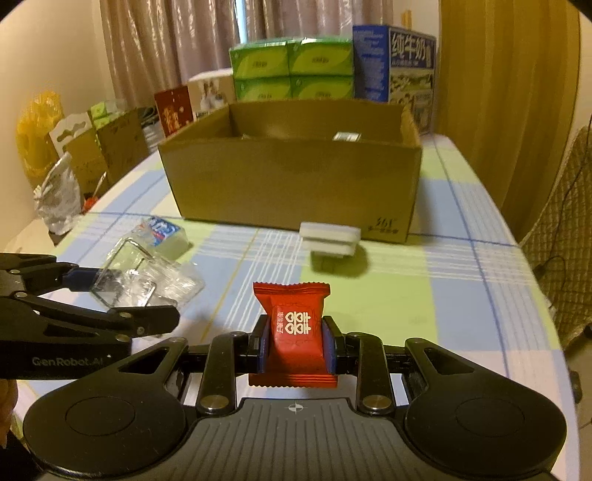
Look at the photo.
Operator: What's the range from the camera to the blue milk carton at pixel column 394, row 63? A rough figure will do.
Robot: 432 mm
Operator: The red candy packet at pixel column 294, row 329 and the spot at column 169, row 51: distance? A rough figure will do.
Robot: 1795 mm
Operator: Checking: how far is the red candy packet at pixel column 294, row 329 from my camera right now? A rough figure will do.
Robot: 130 mm
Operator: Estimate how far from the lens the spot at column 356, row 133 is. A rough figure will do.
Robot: 441 mm
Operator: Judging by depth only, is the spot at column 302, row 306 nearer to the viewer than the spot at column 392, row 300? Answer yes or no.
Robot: Yes
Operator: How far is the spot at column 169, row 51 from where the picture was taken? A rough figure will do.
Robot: 1175 mm
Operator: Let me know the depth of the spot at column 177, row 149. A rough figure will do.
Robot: 318 mm
